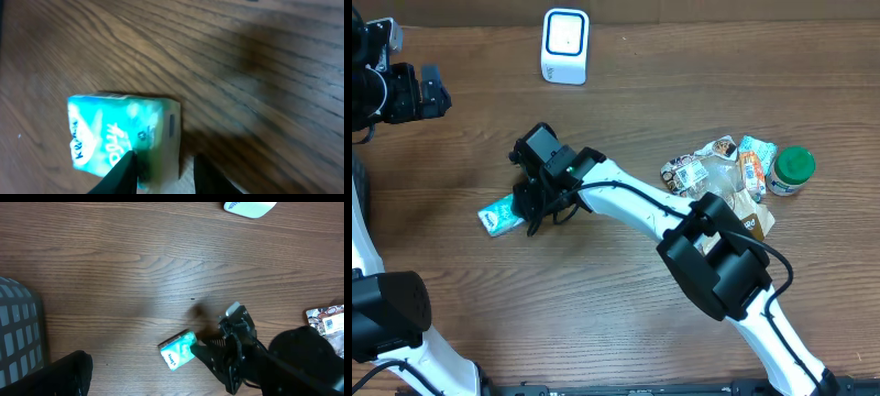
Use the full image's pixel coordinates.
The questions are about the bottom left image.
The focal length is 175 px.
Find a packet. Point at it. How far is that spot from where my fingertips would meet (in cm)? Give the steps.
Where the fingertips would meet: pixel (171, 361), depth ≈ 9.5 cm
Packet: pixel (177, 353), depth ≈ 34.0 cm
Ahead = object depth - fingertip depth = 34.0 - 9.5 = 24.5 cm
Right of the fingertips ≈ 1.0 cm
Down from the fingertips ≈ 7.0 cm
Straight-line distance = √(ahead² + right² + down²) = √(24.5² + 1.0² + 7.0²) = 25.5 cm
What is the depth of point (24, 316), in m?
0.246
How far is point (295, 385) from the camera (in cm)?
6.8
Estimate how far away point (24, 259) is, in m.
0.310
